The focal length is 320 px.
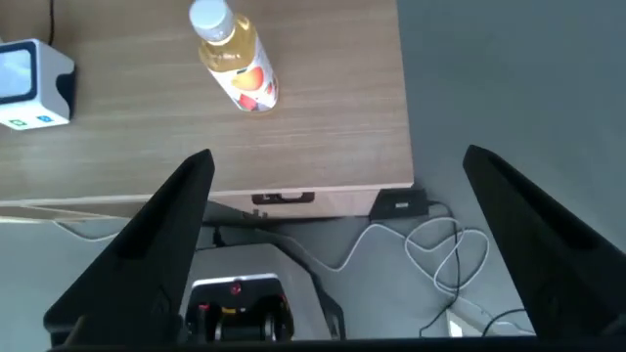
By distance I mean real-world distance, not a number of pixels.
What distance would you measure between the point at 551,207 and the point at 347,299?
3.659 feet

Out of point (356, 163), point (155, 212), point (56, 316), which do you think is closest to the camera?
point (56, 316)

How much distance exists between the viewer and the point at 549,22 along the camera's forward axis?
3.987 ft

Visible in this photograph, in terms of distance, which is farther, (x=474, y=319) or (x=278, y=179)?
(x=474, y=319)

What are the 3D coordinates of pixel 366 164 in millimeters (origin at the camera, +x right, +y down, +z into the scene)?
(76, -14, 444)

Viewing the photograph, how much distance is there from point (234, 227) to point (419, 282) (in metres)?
0.688

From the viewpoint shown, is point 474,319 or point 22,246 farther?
point 22,246

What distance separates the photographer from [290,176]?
450mm

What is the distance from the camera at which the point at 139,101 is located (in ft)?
1.647

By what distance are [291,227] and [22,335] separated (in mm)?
1069

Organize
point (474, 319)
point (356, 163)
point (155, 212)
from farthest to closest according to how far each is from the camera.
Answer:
1. point (474, 319)
2. point (356, 163)
3. point (155, 212)

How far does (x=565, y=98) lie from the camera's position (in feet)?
3.773

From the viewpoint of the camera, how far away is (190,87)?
0.497 meters

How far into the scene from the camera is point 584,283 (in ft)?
0.220

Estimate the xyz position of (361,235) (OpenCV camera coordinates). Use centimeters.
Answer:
(17.8, 21.5, 114.3)

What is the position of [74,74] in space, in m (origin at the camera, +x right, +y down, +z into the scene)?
(-0.389, -0.165, 0.523)

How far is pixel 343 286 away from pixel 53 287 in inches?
43.16

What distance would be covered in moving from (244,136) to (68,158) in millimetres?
280

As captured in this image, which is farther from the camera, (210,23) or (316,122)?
(316,122)

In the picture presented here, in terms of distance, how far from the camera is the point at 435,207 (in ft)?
3.666

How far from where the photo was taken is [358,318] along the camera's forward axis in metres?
1.103

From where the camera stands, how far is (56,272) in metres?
1.221

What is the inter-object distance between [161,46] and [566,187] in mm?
1280
